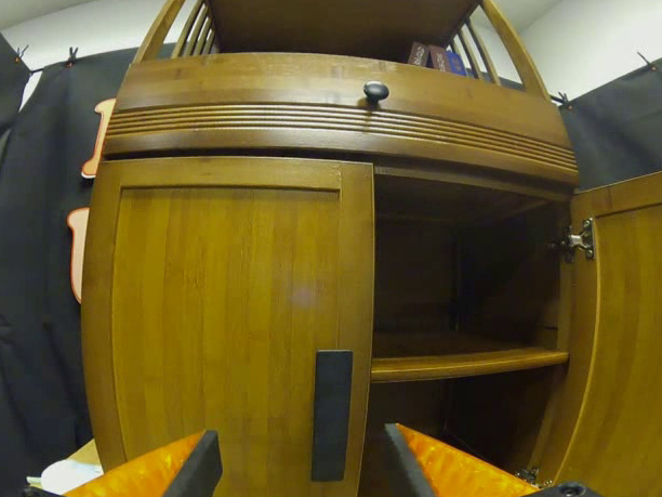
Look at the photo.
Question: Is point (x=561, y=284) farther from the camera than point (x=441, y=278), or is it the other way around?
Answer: Point (x=441, y=278)

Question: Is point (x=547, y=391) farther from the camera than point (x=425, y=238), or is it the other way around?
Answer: Point (x=425, y=238)

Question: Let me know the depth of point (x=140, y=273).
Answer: 28.8 cm

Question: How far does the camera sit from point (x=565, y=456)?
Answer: 26.3 cm

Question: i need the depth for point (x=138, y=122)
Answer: 29.8 cm

